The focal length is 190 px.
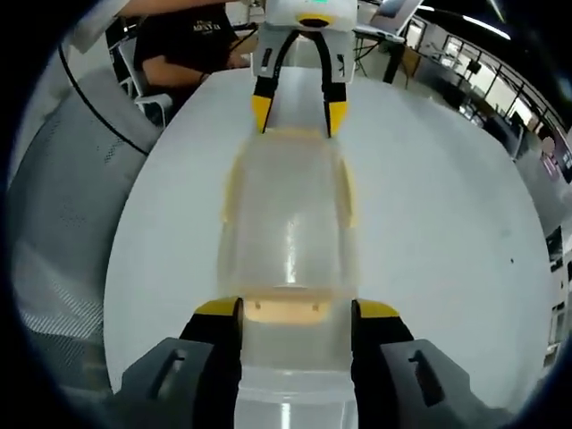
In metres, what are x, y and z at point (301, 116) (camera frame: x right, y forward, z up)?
(0.011, 0.240, 0.143)

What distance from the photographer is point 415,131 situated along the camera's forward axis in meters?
0.258

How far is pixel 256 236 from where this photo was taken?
15.5 centimetres

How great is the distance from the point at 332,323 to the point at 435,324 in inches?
4.26

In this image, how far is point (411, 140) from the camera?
24.2 centimetres

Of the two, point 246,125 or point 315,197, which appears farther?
point 246,125

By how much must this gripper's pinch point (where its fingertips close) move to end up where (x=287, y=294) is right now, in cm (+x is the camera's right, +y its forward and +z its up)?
(-1.6, 0.7, -0.2)

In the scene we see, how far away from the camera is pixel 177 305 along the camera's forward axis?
0.404ft

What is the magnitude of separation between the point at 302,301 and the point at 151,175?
224 mm

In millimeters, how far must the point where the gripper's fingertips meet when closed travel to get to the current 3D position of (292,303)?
15

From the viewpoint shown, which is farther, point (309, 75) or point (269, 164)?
point (309, 75)

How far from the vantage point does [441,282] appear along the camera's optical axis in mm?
141

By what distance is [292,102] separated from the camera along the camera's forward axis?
0.854ft

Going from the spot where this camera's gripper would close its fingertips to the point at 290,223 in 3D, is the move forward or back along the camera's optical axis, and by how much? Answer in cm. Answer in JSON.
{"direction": "forward", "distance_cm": 3.5}

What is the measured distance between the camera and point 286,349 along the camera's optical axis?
0.115 meters

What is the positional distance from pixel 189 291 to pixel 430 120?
0.510 metres

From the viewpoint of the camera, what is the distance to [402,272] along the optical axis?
5.74 inches

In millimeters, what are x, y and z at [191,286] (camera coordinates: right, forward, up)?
(-83, 132, -56)

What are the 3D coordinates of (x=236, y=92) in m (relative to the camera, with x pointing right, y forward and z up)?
(-0.104, 0.279, 0.230)

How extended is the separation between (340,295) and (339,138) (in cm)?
18.5

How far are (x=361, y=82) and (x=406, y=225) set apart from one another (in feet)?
1.227

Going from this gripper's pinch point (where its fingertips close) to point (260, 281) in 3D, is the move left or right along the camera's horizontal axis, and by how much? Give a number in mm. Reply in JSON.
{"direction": "left", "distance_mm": 37}

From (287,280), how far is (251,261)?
32 millimetres

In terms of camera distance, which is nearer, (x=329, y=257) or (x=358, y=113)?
(x=329, y=257)

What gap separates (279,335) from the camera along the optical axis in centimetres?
12.0

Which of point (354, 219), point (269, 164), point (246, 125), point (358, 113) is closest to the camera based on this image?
point (354, 219)

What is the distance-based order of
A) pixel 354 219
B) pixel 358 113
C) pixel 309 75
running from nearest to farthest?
pixel 354 219 → pixel 358 113 → pixel 309 75
